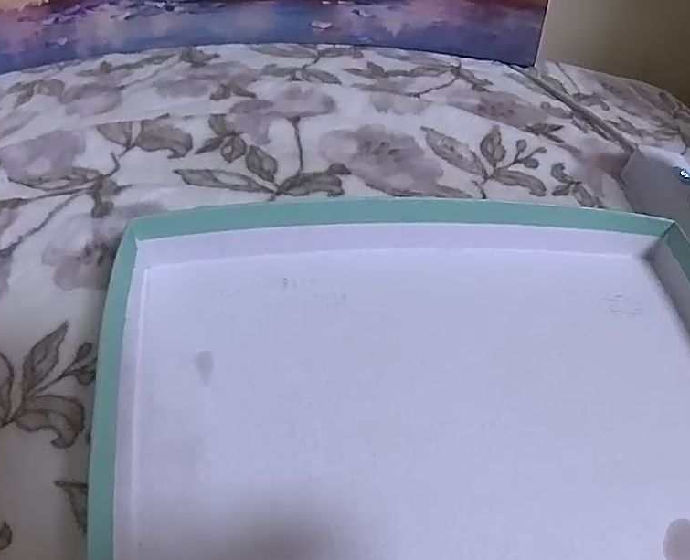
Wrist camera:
In terms of depth, which comes first from the camera: the shallow teal-rimmed tray near (108, 436) or point (591, 362)?
Closer: the shallow teal-rimmed tray near (108, 436)
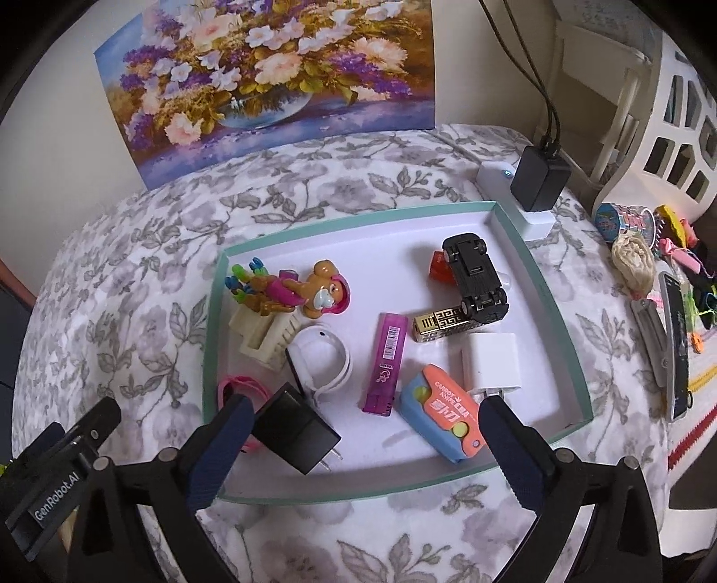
In terms of depth, which comes first from the camera: the black charger near (540, 179) or the black plug adapter near (295, 430)?
Closer: the black plug adapter
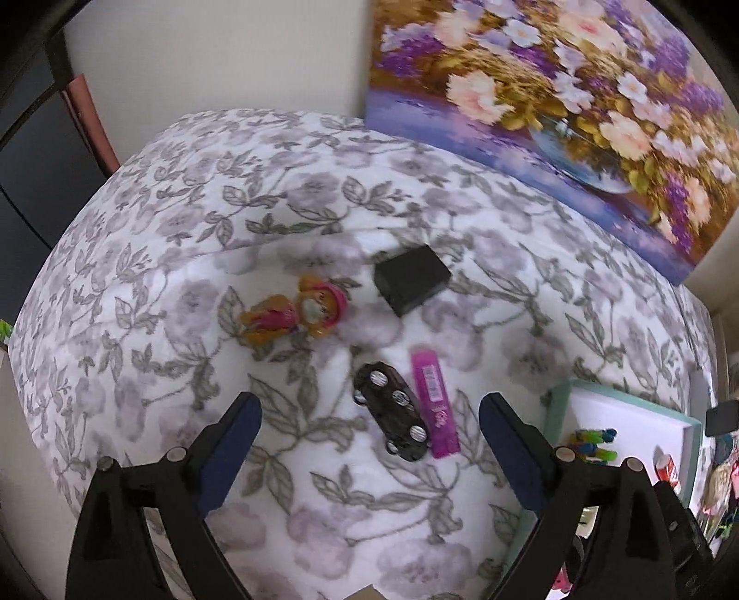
In terms of depth, which comes first from the camera: the glossy black plastic toy car near (393, 423) or the matt floral cloth near (194, 222)?
Closer: the glossy black plastic toy car
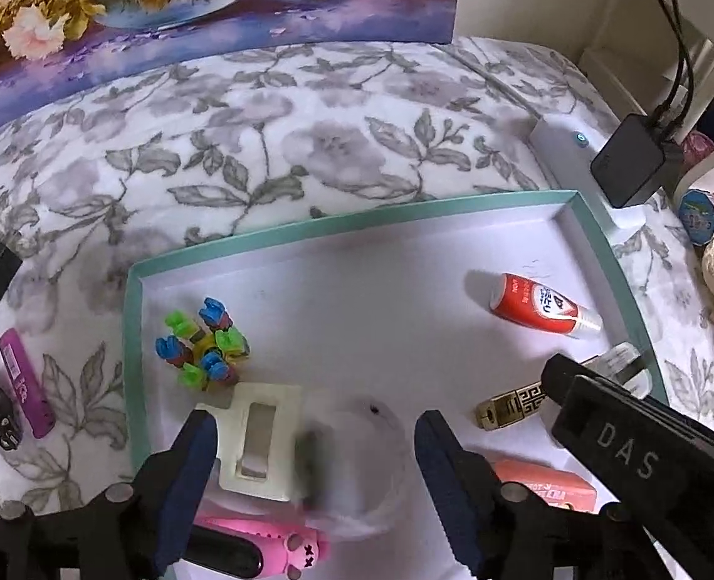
In terms of depth, which comes first from the camera: the flowered cloth near (251, 138) or point (12, 400)?
Closer: point (12, 400)
